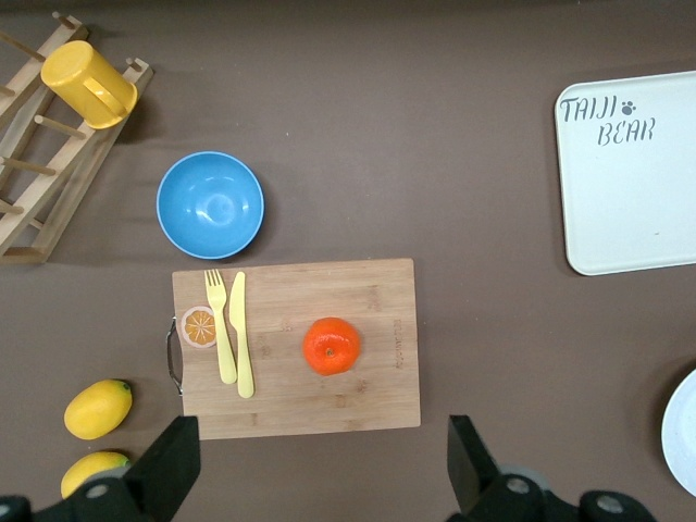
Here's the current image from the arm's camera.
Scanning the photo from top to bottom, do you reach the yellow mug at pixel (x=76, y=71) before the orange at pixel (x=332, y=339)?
Yes.

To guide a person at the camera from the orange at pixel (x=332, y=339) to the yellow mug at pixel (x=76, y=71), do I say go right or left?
Left.

